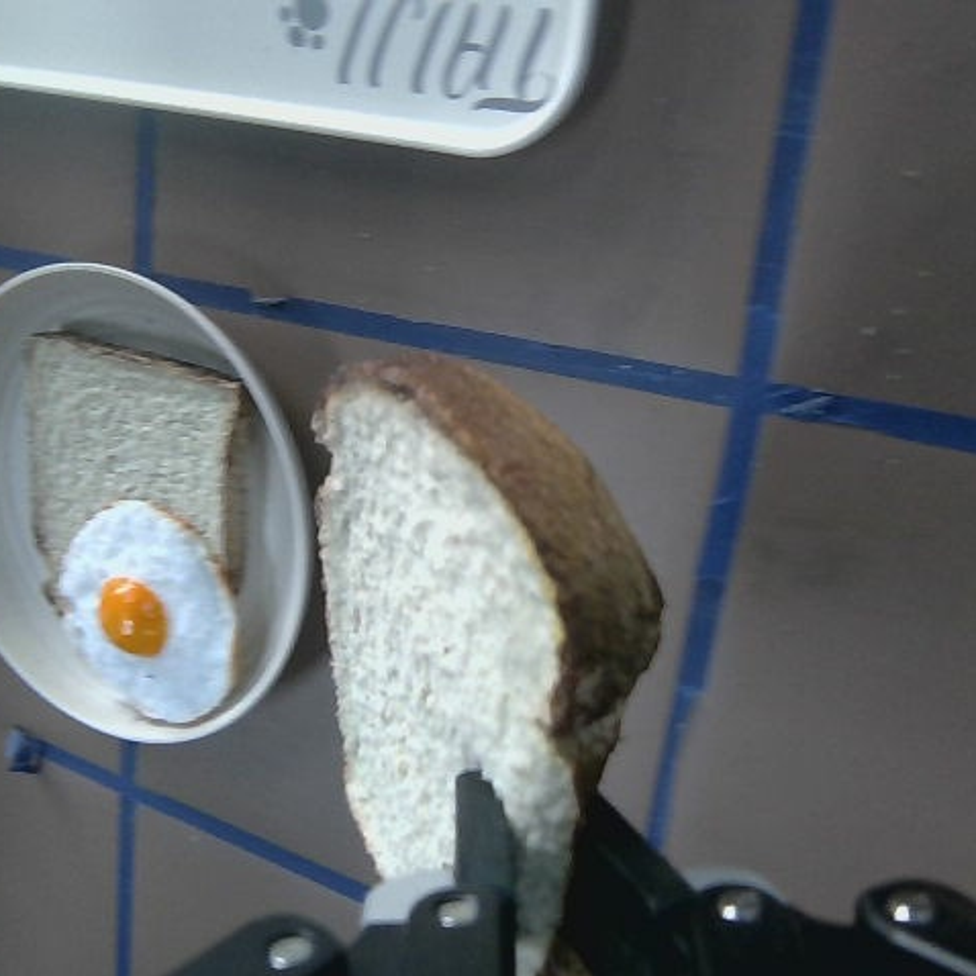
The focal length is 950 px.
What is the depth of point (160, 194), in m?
0.397
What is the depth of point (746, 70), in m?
0.281
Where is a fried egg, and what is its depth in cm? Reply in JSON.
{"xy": [150, 617], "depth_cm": 39.7}
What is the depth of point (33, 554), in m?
0.439
